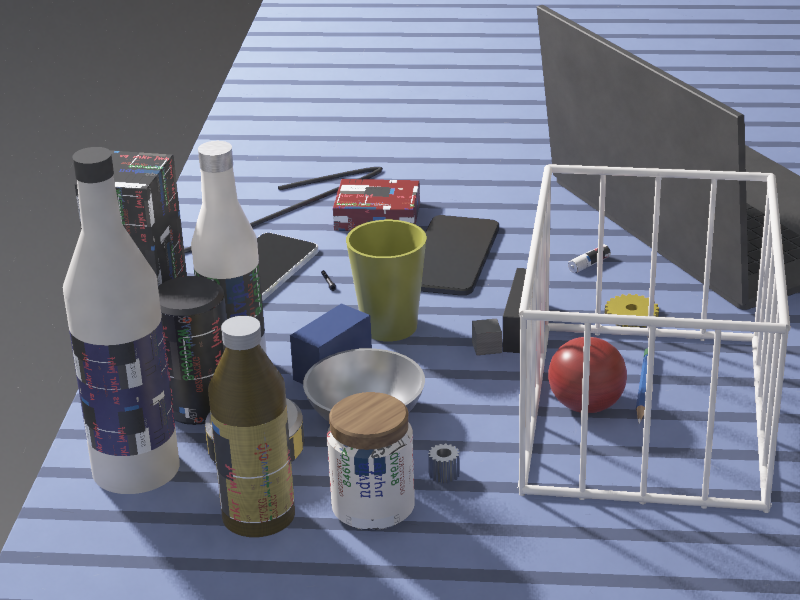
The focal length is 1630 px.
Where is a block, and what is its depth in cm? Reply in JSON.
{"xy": [486, 336], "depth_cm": 154.7}
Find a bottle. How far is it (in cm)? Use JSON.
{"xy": [118, 342], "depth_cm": 130.9}
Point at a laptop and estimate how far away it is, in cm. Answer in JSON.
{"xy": [662, 131], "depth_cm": 161.4}
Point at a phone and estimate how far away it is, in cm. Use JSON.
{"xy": [456, 253], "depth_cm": 171.4}
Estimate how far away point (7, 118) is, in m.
3.578
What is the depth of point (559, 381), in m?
1.442
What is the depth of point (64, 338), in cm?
277.5
